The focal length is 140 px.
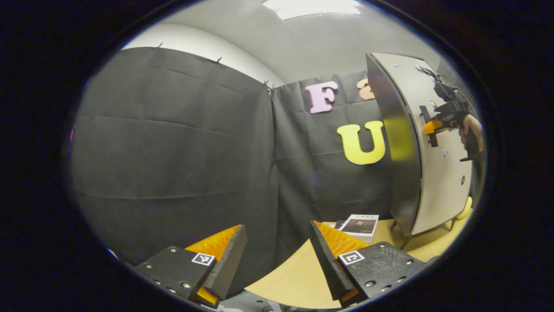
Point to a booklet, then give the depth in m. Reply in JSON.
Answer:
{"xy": [360, 226], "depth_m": 0.495}

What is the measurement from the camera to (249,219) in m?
0.76

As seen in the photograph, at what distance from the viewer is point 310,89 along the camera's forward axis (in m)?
1.15

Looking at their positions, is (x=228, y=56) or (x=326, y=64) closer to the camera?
(x=228, y=56)

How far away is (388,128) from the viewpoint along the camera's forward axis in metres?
0.53

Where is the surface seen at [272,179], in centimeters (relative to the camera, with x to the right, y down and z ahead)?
(-3.1, 19.6, 102.5)

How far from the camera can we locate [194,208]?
0.53 m

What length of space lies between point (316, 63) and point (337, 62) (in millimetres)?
436

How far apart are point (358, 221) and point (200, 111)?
1100 mm

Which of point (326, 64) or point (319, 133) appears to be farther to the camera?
point (326, 64)

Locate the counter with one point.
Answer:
(299,278)

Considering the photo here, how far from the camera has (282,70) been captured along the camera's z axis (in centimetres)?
239.9

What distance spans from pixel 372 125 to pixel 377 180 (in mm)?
443

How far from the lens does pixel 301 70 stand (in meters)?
2.38

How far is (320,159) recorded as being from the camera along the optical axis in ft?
3.23

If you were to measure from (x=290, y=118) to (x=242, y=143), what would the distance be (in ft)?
1.73

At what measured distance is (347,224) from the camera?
55.5 centimetres

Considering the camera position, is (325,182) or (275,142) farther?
(275,142)

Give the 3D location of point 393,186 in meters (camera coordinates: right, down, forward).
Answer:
(0.647, 0.193, 0.556)
